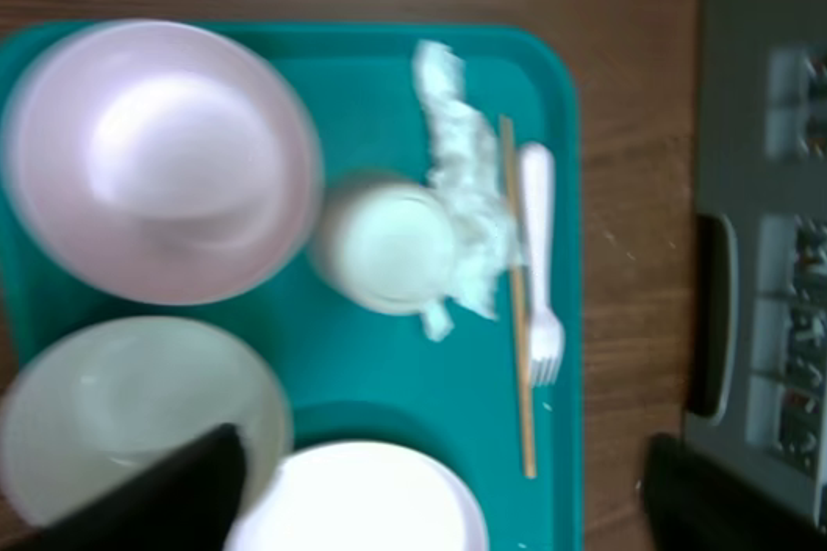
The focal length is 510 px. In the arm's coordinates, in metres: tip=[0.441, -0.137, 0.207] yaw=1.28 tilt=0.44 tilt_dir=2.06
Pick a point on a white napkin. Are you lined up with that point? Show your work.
White napkin: at (463, 176)
Going straight down, the gripper lands at: (349, 305)
Error right in the picture ≈ 0.071 m
Error up in the picture ≈ 0.056 m
Picture right, in the arm's axes = (cos(yaw), sin(yaw)) = (cos(1.28), sin(1.28)) = (0.287, 0.958)
Picture up, in the arm's axes = (-sin(yaw), cos(yaw)) = (-0.958, 0.287)
Move = error right * picture right + error up * picture up = 0.071 * (0.287, 0.958) + 0.056 * (-0.958, 0.287) = (-0.033, 0.084) m
Goal = tip + move = (0.441, -0.137) + (-0.033, 0.084) = (0.408, -0.053) m
Length of the move = sqrt((-0.033)^2 + 0.084^2) = 0.090 m
Lined up (within 0.02 m)? 0.090 >= 0.02, so no
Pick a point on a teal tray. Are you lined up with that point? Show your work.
Teal tray: at (383, 385)
Going straight down, the gripper lands at: (349, 305)
Error right in the picture ≈ 0.030 m
Error up in the picture ≈ -0.070 m
Picture right, in the arm's axes = (cos(yaw), sin(yaw)) = (cos(1.28), sin(1.28)) = (0.287, 0.958)
Picture up, in the arm's axes = (-sin(yaw), cos(yaw)) = (-0.958, 0.287)
Move = error right * picture right + error up * picture up = 0.030 * (0.287, 0.958) + (-0.070) * (-0.958, 0.287) = (0.076, 0.009) m
Goal = tip + move = (0.441, -0.137) + (0.076, 0.009) = (0.517, -0.128) m
Length of the move = sqrt(0.076^2 + 0.009^2) = 0.077 m
Lined up (within 0.02 m)? 0.077 >= 0.02, so no
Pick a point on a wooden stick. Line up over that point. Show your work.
Wooden stick: at (511, 166)
Going straight down, the gripper lands at: (349, 305)
Error right in the picture ≈ 0.108 m
Error up in the picture ≈ 0.062 m
Picture right, in the arm's axes = (cos(yaw), sin(yaw)) = (cos(1.28), sin(1.28)) = (0.287, 0.958)
Picture up, in the arm's axes = (-sin(yaw), cos(yaw)) = (-0.958, 0.287)
Move = error right * picture right + error up * picture up = 0.108 * (0.287, 0.958) + 0.062 * (-0.958, 0.287) = (-0.028, 0.121) m
Goal = tip + move = (0.441, -0.137) + (-0.028, 0.121) = (0.413, -0.016) m
Length of the move = sqrt((-0.028)^2 + 0.121^2) = 0.124 m
Lined up before the move (within 0.02 m)? 0.124 >= 0.02, so no
